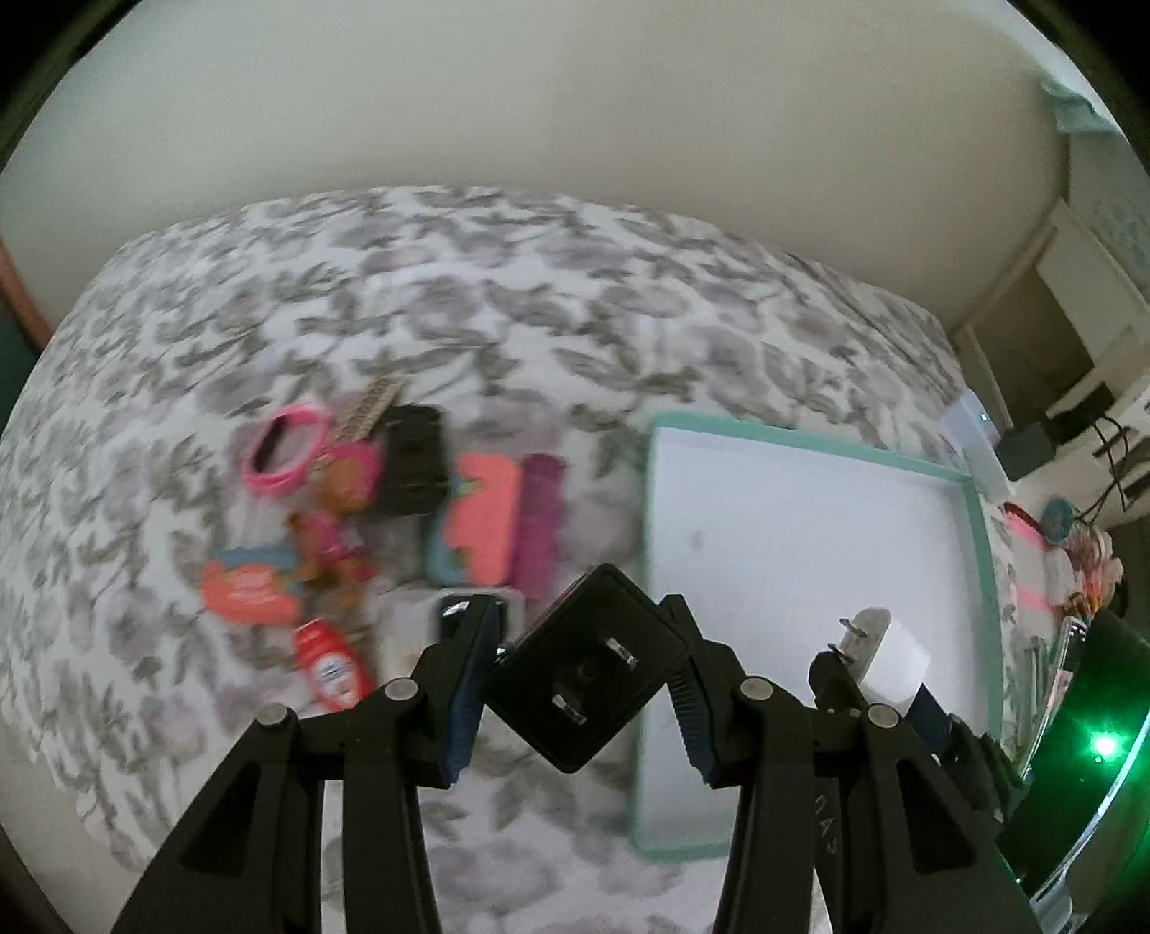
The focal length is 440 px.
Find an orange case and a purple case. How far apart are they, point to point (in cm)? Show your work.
Orange case: at (479, 525), depth: about 21.5 cm
Purple case: at (540, 532), depth: about 22.7 cm
Offset in the image plane: about 3.0 cm
Depth offset = 22.7 - 21.5 = 1.2 cm
Distance = sqrt(offset in the image plane^2 + depth offset^2) = sqrt(3.0^2 + 1.2^2) = 3.2 cm
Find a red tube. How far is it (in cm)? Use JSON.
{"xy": [331, 662], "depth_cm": 17.8}
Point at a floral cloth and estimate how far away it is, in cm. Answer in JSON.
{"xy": [432, 288], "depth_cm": 30.2}
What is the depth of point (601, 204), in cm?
37.6
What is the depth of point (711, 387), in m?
0.288
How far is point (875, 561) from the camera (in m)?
0.247
